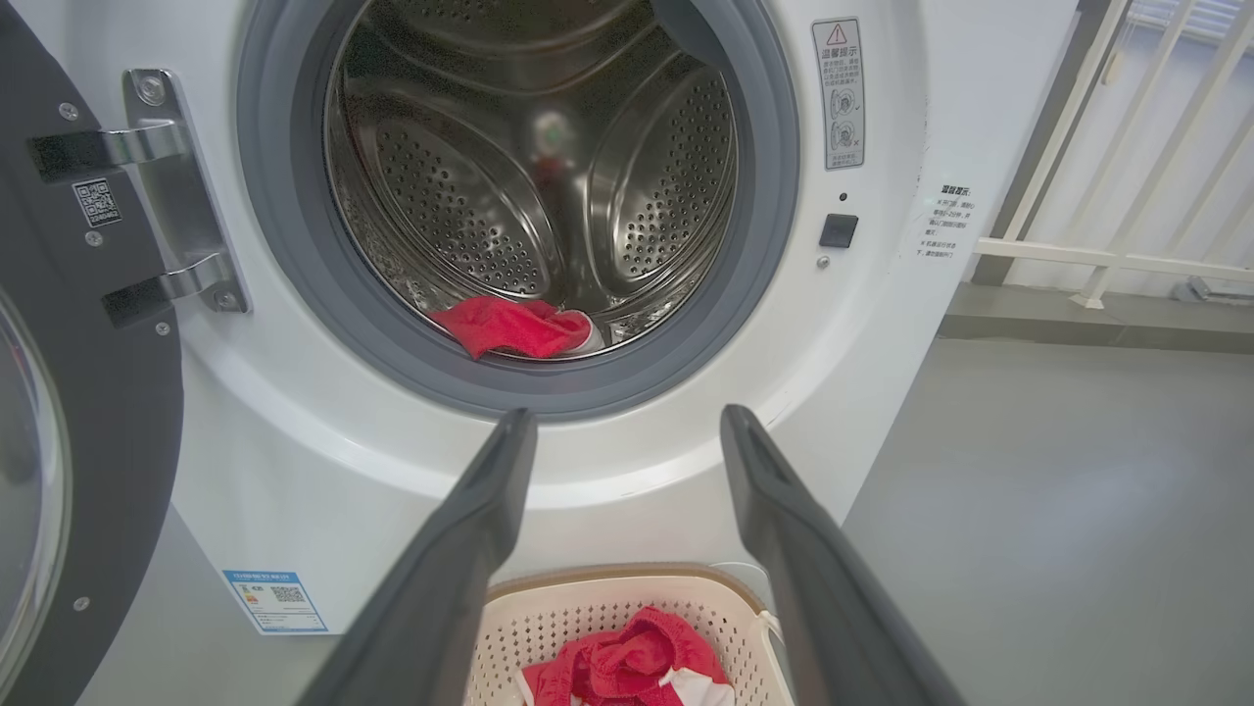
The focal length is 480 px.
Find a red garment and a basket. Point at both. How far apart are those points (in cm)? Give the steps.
Red garment: at (490, 322), depth ≈ 41.2 cm
Basket: at (572, 604), depth ≈ 46.4 cm
Gap across the image ≈ 27.8 cm
Depth gap = 46.4 − 41.2 = 5.2 cm
Distance = √(gap across the image² + depth gap²) = √(27.8² + 5.2²) = 28.3 cm
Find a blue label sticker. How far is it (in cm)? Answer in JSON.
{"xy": [271, 594], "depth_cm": 44.7}
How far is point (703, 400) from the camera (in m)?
0.387
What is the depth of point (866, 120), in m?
0.283
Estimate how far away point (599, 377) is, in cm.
38.4
